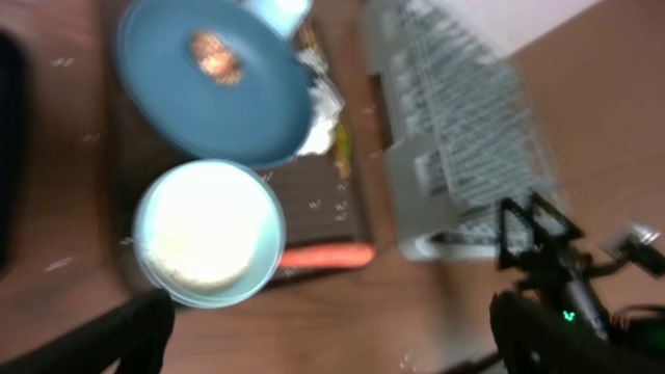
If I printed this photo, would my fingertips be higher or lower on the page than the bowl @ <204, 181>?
lower
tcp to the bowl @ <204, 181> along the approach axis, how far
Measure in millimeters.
198mm
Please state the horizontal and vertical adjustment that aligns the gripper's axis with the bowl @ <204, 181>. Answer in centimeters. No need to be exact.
11cm to the left, 5cm down
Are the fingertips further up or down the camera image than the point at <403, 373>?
up
